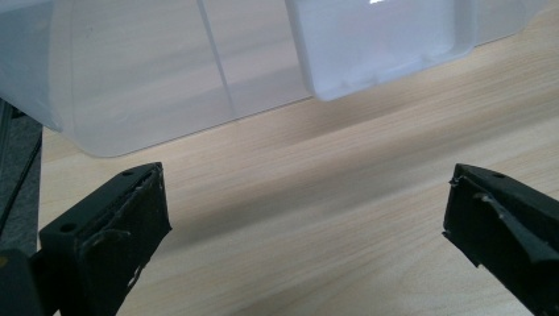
From the lens, the box wall at x=132, y=73 is about five inches away.
From the lens, the surface at x=206, y=141 is about six inches away.
From the lens, the surface at x=124, y=34 is about five inches away.
From the lens, the surface at x=404, y=254 is about five inches away.
From the lens, the surface at x=364, y=74 is about four inches away.
